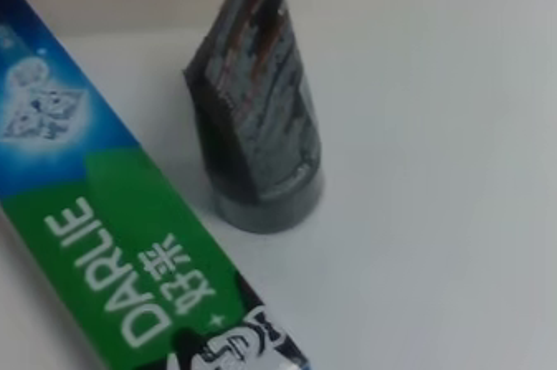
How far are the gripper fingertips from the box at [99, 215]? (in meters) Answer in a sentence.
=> Measured at the fingertips, my distance to the box at [99, 215] is 0.275m.
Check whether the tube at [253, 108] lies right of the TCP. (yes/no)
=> no
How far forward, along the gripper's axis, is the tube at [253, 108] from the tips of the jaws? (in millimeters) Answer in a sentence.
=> The approach-axis offset between the TCP and the tube at [253, 108] is 223mm.
